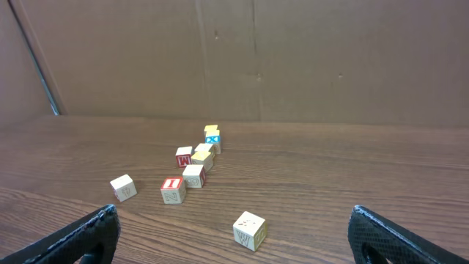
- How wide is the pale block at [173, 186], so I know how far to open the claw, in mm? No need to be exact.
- 39 millimetres.
